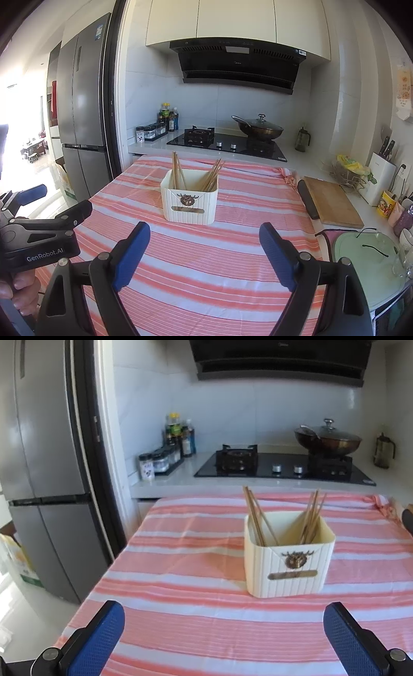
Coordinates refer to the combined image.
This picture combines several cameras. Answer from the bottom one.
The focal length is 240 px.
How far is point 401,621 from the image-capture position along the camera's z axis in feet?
1.00

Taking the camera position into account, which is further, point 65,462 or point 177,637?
point 65,462

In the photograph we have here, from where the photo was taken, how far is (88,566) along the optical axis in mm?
1125

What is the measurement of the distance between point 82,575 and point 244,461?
104.6cm

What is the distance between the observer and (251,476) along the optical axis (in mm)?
905

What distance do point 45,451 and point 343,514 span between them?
1230 mm

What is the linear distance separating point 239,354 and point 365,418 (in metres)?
0.77

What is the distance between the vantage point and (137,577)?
51.3 cm

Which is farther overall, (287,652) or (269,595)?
(269,595)

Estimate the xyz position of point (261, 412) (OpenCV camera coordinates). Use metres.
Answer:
(0.296, -0.534, 1.226)

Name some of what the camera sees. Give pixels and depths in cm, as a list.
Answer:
- pink striped cloth (225, 647): 33.7 cm
- gas hob (282, 467): 99.9 cm
- lidded wok (327, 438): 83.3 cm
- cream ribbed utensil holder (289, 559): 38.2 cm
- fridge (39, 454): 90.1 cm

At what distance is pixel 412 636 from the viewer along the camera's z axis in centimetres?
26.5

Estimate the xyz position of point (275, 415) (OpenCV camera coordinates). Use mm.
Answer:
(369, -522, 1213)

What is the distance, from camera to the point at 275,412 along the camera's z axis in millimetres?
1209

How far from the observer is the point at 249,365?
1049mm

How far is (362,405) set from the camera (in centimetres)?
104.5

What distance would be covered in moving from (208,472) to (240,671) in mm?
801
